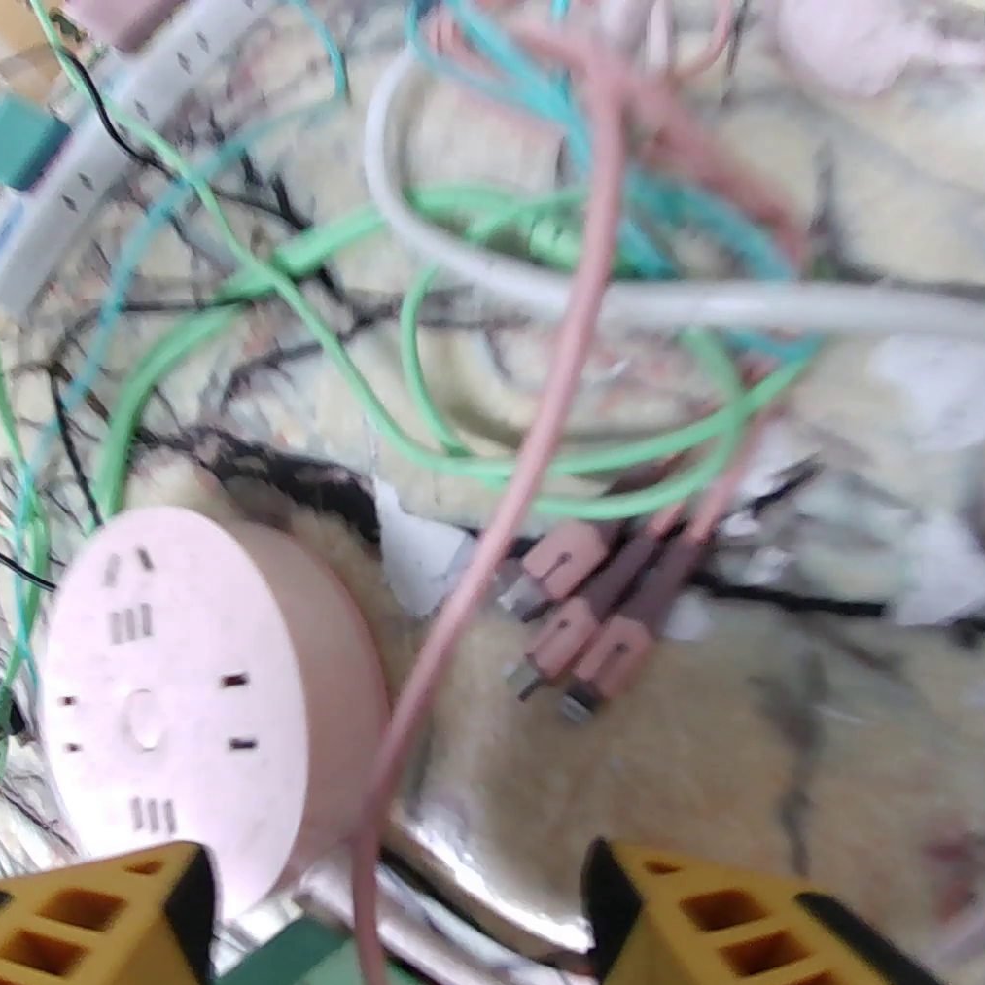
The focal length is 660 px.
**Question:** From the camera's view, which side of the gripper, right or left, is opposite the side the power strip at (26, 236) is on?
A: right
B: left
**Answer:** A: right

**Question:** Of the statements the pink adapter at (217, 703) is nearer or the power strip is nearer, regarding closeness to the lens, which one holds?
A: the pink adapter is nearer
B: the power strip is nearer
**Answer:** A: the pink adapter is nearer

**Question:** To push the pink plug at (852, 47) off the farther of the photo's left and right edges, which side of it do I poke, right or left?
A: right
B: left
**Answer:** A: right

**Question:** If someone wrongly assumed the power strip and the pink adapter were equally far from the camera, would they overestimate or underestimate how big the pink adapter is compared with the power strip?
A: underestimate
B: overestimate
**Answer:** B: overestimate

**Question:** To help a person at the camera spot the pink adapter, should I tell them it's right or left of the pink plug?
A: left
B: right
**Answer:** A: left

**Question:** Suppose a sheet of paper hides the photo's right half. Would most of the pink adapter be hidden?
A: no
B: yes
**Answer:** A: no

